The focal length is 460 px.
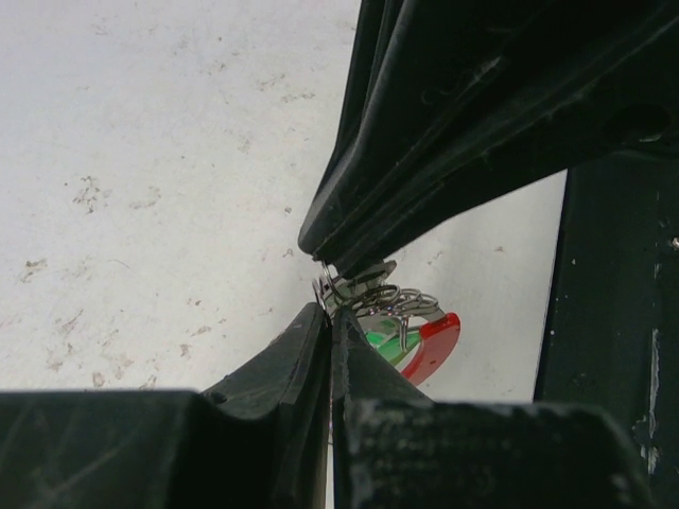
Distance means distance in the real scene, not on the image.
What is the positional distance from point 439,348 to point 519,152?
0.428 feet

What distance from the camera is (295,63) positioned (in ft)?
1.410

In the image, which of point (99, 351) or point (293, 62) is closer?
point (99, 351)

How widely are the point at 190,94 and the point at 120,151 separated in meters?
0.081

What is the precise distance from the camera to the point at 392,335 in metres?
0.177

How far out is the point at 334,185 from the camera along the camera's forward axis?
99 mm

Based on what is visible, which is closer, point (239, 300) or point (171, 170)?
point (239, 300)

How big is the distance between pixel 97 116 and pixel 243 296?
23.0 centimetres

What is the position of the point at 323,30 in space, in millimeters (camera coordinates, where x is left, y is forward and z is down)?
(16, 452, -220)

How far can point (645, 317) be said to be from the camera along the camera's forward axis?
29.3 cm

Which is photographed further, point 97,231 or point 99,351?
point 97,231

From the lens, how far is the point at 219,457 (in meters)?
0.045

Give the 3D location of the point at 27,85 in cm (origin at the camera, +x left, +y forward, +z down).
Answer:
(29.0, 42.8, -15.7)

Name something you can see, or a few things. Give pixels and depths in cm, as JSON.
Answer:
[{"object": "coil", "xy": [399, 303], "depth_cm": 16.7}]

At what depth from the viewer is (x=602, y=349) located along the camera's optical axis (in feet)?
0.933

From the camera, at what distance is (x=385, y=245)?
0.347 feet

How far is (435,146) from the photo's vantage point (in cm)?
8.2
